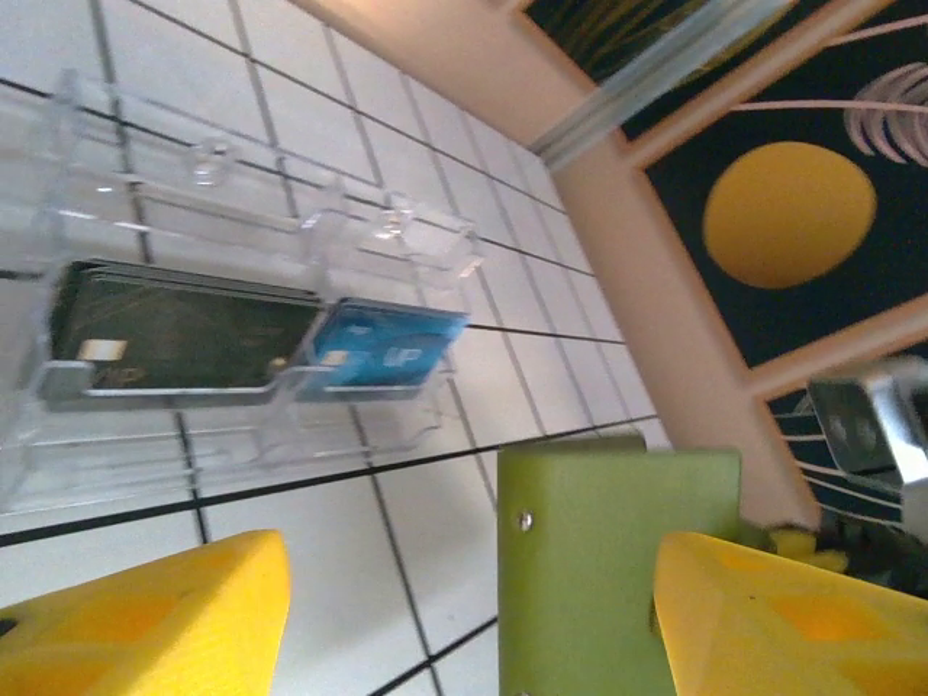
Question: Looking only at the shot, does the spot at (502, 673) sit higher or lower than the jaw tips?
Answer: In the shot, the spot at (502, 673) appears lower than the jaw tips.

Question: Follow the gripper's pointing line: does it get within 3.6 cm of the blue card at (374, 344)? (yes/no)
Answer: no

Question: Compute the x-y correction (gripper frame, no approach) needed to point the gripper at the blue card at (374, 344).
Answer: Move 4.3 cm to the left and 4.5 cm down.

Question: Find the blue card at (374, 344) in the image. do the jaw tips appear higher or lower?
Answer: In the image, the jaw tips appear lower than the blue card at (374, 344).

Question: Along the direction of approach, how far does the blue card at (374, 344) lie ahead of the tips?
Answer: 17.5 cm or so.

